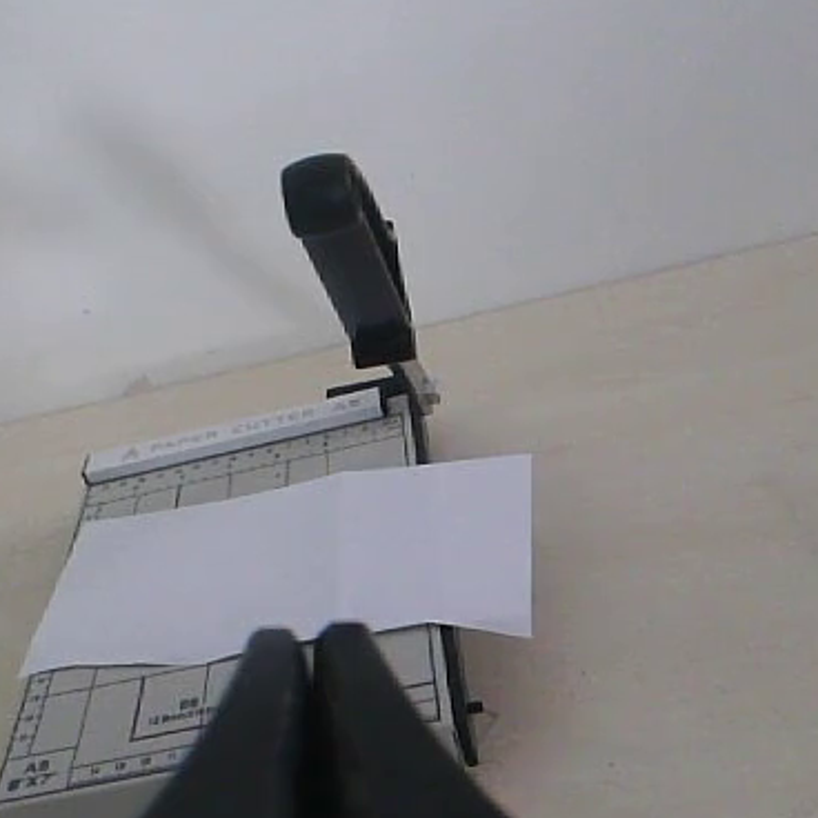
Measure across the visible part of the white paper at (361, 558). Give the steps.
Physical size ≈ 21.8 cm
Edges: (58, 582), (530, 545)
Size in the image = √((530 − 58)² + (582 − 545)²) = 473 px
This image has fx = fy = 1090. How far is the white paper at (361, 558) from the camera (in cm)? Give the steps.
Depth = focal length × physical size / size in the image = 1090 × 21.8 / 473 = 50.2 cm
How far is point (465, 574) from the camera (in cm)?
43.8
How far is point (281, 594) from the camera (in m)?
0.460
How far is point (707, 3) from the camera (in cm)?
57.6
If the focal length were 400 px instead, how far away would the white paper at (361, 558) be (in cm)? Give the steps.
Depth = focal length × physical size / size in the image = 400 × 21.8 / 473 = 18.4 cm
